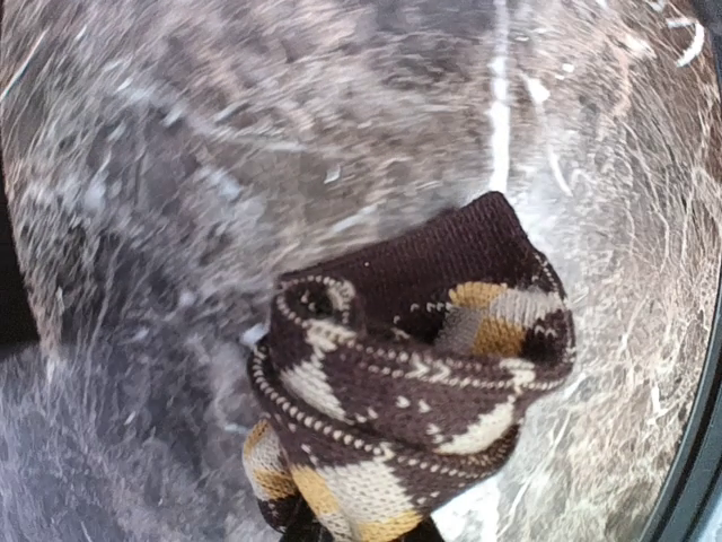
<question>Tell me if pixel column 55, row 216 is nearer to the camera than 30 centimetres. Answer in JSON.</question>
<answer>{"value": true}</answer>
<question>What's the depth to pixel column 148, row 221? [centimetres] Answer in JSON.</question>
<answer>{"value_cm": 11.4}</answer>
<question>Find the distance between pixel column 429, row 156 and the camera. [centimetres] Answer in JSON.</question>
<answer>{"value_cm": 11.3}</answer>
